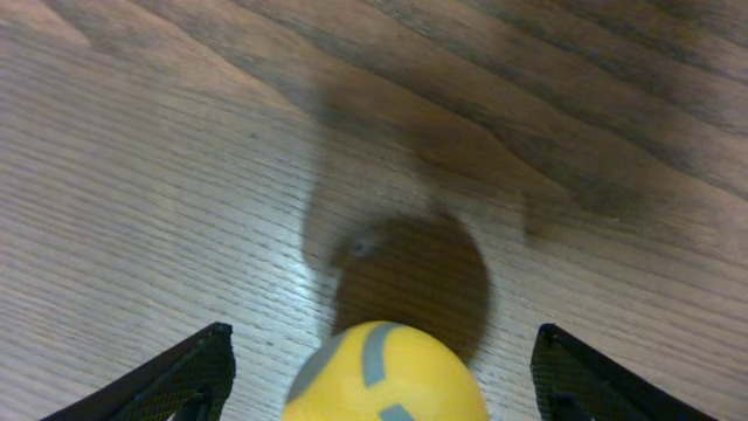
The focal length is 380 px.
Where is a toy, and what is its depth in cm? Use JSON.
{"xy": [382, 374], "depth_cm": 9.1}
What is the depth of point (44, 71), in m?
0.127
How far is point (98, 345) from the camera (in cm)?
14.6
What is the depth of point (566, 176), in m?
0.116
